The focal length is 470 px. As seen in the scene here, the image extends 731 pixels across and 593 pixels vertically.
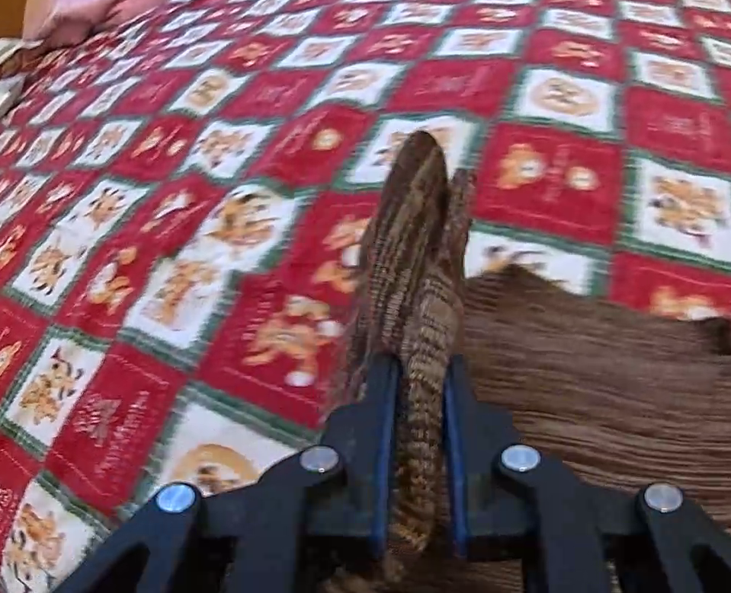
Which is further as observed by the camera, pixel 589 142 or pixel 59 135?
pixel 59 135

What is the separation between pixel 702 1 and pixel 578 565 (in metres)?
0.720

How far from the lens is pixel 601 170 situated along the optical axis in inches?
10.64

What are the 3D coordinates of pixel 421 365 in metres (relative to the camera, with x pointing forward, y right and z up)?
(0.120, 0.014, -0.018)

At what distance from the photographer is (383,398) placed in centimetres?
9.9

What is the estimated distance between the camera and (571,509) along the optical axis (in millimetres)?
61

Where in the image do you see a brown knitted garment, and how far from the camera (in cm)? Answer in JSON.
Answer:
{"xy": [694, 439], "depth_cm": 14.6}

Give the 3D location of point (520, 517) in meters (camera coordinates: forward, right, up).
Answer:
(0.066, 0.023, -0.036)

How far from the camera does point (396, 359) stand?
0.119m

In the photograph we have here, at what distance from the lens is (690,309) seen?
20.4 cm

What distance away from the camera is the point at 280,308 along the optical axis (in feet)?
0.847

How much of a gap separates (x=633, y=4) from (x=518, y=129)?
1.216 ft

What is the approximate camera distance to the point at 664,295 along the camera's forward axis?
8.40 inches

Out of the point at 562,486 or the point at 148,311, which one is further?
the point at 148,311

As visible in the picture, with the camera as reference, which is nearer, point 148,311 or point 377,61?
point 148,311

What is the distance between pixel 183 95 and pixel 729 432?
568mm

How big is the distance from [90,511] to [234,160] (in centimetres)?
29.2

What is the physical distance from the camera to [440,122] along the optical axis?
1.060 ft

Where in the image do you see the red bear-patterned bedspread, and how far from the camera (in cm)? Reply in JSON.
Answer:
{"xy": [139, 264], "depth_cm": 31.1}
